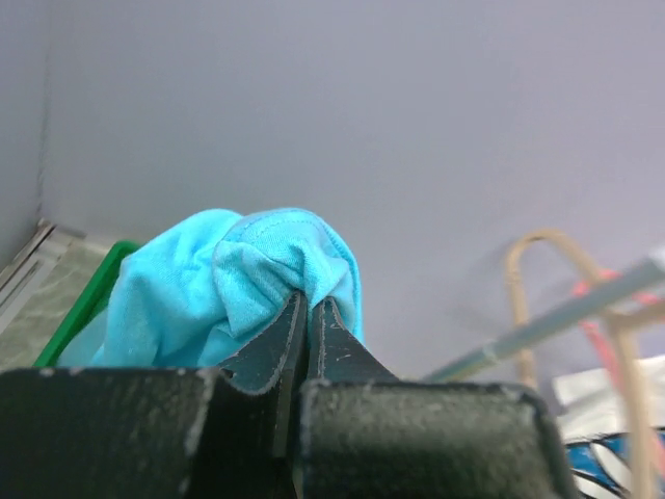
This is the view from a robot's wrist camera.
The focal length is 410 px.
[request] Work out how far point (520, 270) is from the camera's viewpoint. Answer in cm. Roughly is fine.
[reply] 60cm
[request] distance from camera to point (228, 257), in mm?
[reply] 143mm
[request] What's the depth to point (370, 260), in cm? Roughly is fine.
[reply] 62cm
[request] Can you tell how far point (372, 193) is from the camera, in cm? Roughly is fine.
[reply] 53cm
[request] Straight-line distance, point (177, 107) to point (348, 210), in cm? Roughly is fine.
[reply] 25cm
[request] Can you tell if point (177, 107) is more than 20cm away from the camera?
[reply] yep
